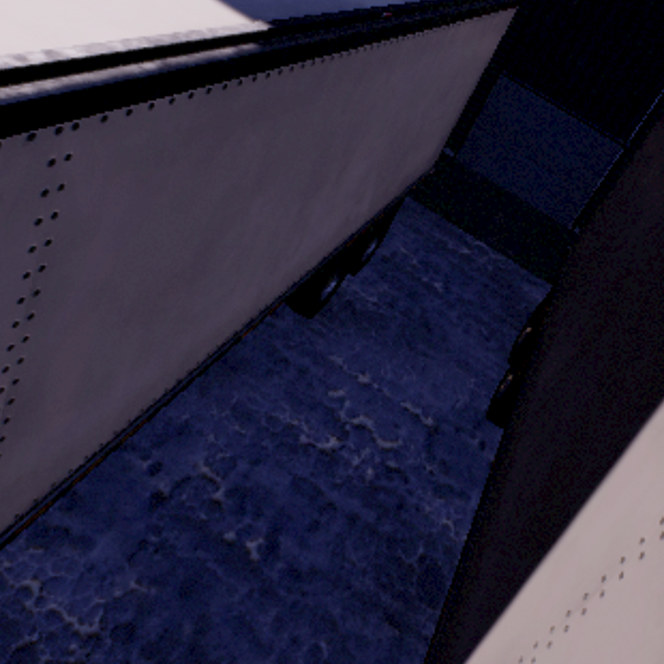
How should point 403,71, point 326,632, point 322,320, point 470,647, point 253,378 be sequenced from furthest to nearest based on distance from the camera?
point 322,320 → point 253,378 → point 326,632 → point 403,71 → point 470,647

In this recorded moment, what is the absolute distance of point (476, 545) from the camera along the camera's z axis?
4765mm

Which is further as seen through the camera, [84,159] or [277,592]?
[277,592]

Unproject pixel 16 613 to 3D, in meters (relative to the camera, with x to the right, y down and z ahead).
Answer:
(-2.01, 1.80, 5.11)

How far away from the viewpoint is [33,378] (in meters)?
3.12

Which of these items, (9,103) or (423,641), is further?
(423,641)

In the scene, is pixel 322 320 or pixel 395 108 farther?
pixel 322 320

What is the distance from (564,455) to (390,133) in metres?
3.47

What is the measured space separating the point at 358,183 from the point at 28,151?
4.25 m

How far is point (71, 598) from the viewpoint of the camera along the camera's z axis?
529 centimetres

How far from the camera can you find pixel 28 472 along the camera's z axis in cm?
371

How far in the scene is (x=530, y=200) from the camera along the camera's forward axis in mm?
9834

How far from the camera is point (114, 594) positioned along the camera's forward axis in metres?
5.40

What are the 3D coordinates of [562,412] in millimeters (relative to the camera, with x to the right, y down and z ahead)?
(1557, 521, 4498)

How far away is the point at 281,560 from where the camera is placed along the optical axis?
6.00 meters

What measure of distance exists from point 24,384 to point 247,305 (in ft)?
7.85

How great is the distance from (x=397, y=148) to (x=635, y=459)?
4658mm

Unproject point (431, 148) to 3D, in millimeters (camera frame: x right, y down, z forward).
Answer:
(1325, -2410, 8615)

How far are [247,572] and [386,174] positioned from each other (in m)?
3.93

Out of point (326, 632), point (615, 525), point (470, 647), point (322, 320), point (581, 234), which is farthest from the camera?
point (581, 234)

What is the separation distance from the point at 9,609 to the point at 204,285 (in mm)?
2607

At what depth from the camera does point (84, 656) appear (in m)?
5.07

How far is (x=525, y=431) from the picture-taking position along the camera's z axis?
5.29 m
